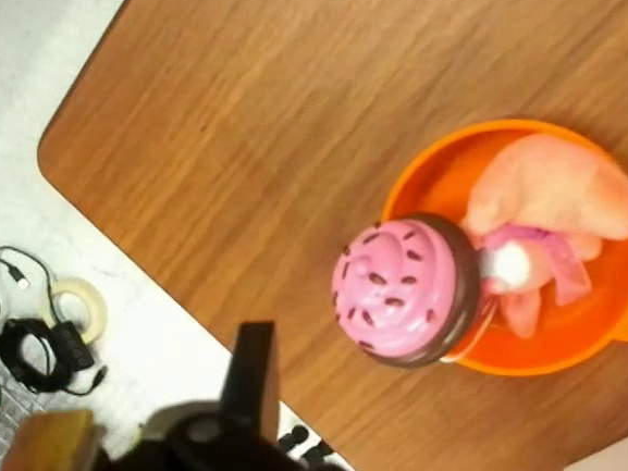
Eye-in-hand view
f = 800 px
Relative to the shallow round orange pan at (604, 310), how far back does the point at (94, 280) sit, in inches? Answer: The point at (94, 280) sits 41.7 inches further back.
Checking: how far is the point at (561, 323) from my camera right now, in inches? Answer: 10.8 inches from the camera.
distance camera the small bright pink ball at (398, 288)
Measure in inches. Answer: 9.1 inches from the camera.
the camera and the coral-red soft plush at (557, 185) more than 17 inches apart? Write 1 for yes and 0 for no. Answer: 0
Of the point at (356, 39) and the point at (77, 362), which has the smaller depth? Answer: The point at (356, 39).
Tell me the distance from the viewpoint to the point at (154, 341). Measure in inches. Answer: 51.6 inches from the camera.
